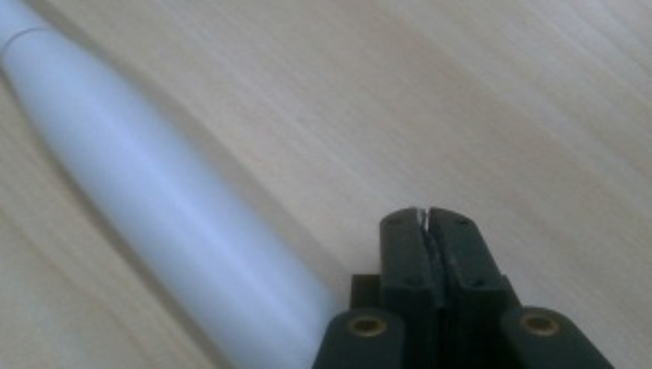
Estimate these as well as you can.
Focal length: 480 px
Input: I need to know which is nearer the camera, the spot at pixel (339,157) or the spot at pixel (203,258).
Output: spot at pixel (203,258)
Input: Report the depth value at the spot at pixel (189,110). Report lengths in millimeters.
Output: 139
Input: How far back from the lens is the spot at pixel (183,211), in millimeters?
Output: 102
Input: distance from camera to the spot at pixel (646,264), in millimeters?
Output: 122
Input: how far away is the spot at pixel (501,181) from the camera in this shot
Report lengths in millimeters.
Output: 132
